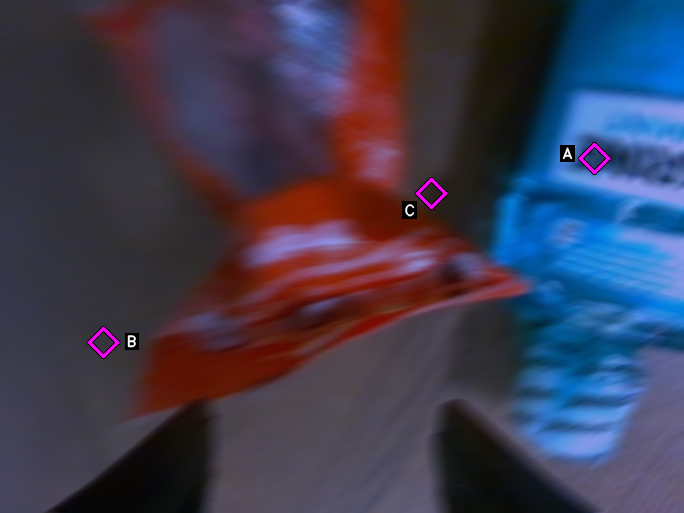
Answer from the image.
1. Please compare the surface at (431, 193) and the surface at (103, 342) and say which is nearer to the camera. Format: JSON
{"value": "surface at (431, 193)"}
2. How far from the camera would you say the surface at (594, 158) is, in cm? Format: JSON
{"value_cm": 12.5}
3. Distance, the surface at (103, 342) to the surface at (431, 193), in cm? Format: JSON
{"value_cm": 15.8}
